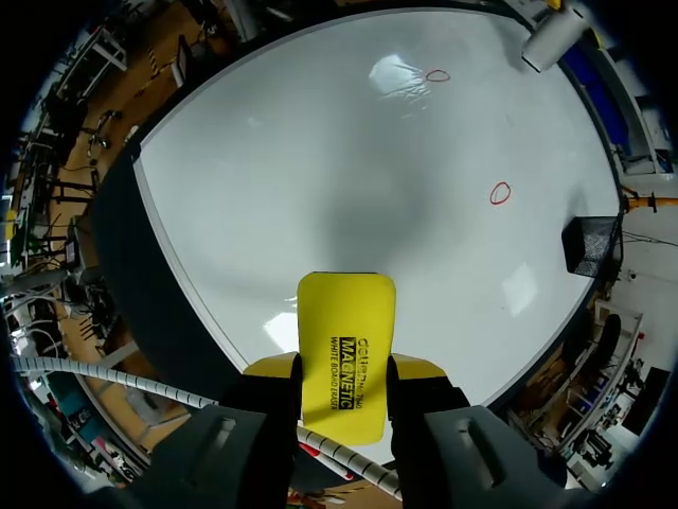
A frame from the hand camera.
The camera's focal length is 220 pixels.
depth from camera for the spot at pixel (425, 261)
Measure in inches. Number only.
=> 8.1
Could you estimate how far the spot at pixel (355, 244) is from the camera in inches? Number only.
=> 7.9
distance from the spot at pixel (269, 143) to the spot at pixel (468, 253) in inches? Number only.
=> 9.0
quick q: the spot at pixel (217, 180) under 4 inches from the cam? Reply YES or NO.
=> NO
what depth is the spot at pixel (168, 234) at
Measure in inches. Number only.
=> 7.6
At what distance from the camera does the spot at pixel (188, 277) appear in inches? Number only.
=> 7.8
What's the z-distance of the spot at pixel (468, 253) from the camera in inches? Number only.
=> 8.2
Give the depth of the spot at pixel (269, 143) relative to the camera. Measure in inches. Number only.
=> 7.4
